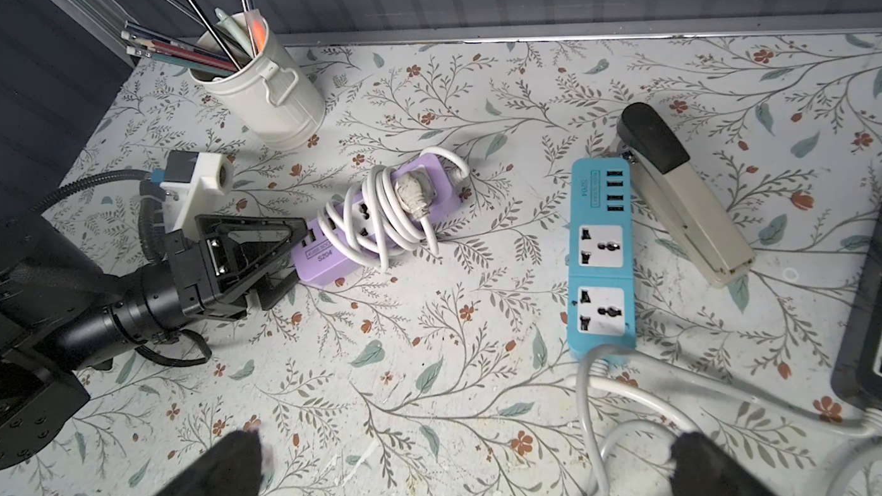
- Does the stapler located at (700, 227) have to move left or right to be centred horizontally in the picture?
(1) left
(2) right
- (1)
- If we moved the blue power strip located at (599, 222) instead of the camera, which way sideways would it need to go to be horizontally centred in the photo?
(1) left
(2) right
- (1)
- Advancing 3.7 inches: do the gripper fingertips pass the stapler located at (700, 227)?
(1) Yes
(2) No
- (2)
